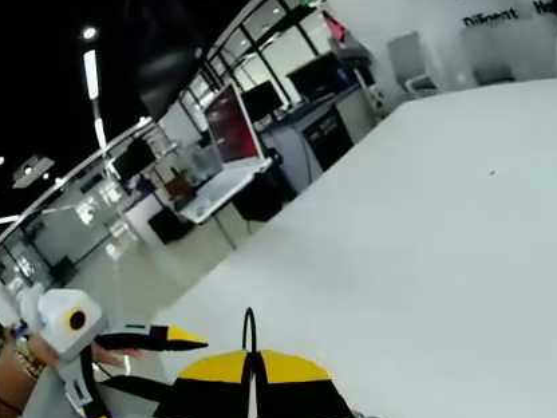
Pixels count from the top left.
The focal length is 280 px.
**i need the depth for the point at column 66, row 184
Round it.**
14 ft

**Depth-wise, which is further back, the point at column 197, row 125 or the point at column 384, row 71?**
The point at column 197, row 125

**Work out how far the point at column 146, row 149 is from the camera's viewpoint. Round it.**
12 ft

**Which one is more distant from the lens: the point at column 93, row 350 or the point at column 358, row 253?**
The point at column 358, row 253

**Q: distance between the point at column 146, row 149 and the point at column 358, row 253? Round it.**
12 ft

**what is distance between the point at column 66, row 184 and the point at column 492, row 282
Round it.**
20 ft

